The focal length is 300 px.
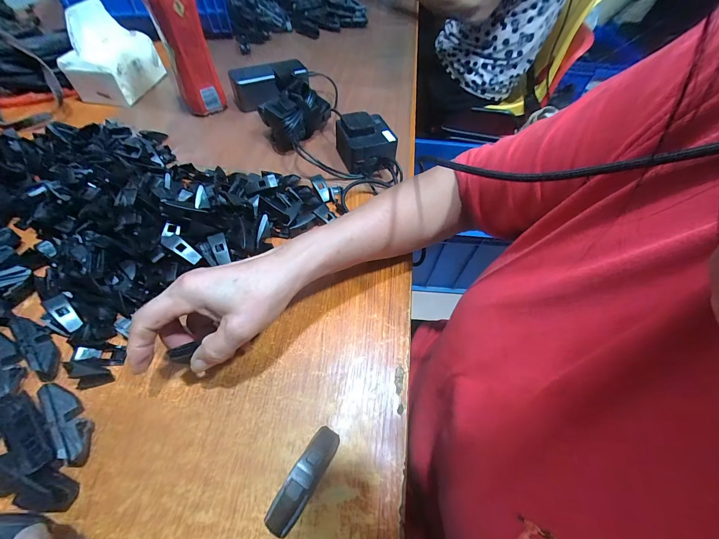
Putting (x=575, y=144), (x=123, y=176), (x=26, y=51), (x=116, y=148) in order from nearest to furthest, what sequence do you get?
1. (x=575, y=144)
2. (x=123, y=176)
3. (x=116, y=148)
4. (x=26, y=51)

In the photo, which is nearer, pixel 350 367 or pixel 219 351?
pixel 219 351

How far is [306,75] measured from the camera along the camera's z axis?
21.51 inches

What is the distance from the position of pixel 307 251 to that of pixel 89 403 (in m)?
0.233

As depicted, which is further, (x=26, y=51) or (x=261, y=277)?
(x=26, y=51)

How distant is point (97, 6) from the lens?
522 millimetres

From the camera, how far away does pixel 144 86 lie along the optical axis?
0.559 meters

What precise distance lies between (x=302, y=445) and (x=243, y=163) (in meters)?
0.399

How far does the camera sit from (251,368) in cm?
28.6

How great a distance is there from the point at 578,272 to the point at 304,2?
0.970 meters

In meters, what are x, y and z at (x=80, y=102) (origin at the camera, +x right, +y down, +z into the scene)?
(-0.488, -0.292, 0.528)

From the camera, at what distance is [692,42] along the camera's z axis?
0.159m

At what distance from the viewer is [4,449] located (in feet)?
0.757

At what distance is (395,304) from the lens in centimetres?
33.1

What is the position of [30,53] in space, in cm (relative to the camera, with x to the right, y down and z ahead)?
(-53.3, -35.0, 48.9)

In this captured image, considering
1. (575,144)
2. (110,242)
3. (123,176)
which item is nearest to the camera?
(575,144)

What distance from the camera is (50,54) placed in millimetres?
501

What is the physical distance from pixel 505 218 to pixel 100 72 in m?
0.653

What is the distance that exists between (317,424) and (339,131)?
1.282 ft

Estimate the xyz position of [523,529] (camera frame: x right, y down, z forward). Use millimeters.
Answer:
(97, 154, 179)

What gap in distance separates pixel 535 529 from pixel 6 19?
125.6cm

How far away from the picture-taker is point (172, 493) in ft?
0.762

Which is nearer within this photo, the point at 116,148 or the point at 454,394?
the point at 454,394
